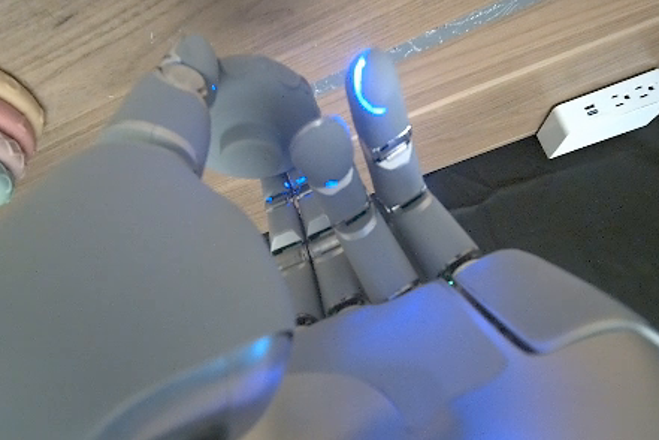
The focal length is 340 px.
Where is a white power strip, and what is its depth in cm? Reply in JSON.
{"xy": [617, 108], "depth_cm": 44.1}
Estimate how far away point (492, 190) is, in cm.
51.8
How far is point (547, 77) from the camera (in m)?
0.396
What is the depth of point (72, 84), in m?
0.245
